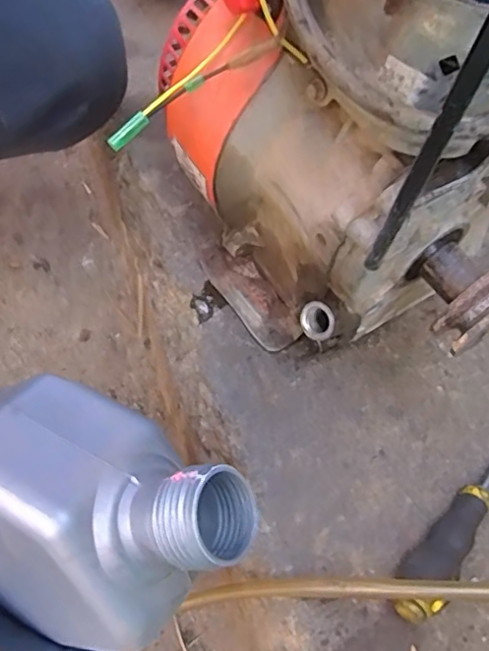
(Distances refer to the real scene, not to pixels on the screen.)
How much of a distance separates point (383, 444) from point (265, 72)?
241mm

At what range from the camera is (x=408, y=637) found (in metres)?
0.32

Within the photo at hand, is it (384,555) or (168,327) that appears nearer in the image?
(384,555)

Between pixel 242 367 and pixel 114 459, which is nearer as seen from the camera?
pixel 114 459

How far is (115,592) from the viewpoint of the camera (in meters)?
0.17

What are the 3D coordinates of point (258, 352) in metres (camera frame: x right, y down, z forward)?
(0.009, 0.020, 0.402)

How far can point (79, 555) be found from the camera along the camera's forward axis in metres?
0.17

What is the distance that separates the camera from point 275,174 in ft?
1.10

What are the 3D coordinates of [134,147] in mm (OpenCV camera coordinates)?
(-95, -152, 488)

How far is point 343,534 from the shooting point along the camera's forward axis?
1.138 feet

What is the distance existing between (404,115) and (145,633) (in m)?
0.23

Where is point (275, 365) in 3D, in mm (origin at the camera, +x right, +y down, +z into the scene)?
(21, 29, 399)

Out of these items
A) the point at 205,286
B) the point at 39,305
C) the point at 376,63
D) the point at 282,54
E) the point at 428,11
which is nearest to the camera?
the point at 428,11

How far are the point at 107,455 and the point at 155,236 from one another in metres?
0.30

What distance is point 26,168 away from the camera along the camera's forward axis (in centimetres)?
62.7

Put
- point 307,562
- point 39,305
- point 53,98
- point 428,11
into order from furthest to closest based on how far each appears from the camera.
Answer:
point 39,305, point 53,98, point 307,562, point 428,11

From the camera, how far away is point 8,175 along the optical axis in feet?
2.04

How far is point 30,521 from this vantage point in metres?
0.17

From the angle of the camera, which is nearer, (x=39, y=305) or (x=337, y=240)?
(x=337, y=240)

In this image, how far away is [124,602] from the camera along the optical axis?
177mm

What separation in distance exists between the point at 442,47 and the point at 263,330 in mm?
213

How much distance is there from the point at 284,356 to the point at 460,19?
229mm

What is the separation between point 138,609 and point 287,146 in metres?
0.25
